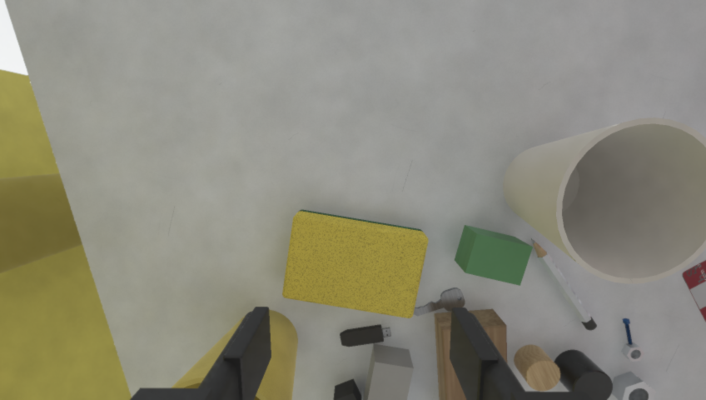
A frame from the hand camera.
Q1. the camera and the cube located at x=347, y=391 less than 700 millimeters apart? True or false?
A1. True

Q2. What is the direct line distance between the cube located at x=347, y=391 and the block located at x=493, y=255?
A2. About 168 millimeters

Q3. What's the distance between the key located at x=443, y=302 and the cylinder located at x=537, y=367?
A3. About 88 millimeters

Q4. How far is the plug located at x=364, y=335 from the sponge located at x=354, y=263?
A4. About 74 millimeters

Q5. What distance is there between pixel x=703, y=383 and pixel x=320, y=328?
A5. About 341 millimeters

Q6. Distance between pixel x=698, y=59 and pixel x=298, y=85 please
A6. About 307 millimeters

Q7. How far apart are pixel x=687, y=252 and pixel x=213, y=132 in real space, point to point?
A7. About 317 millimeters

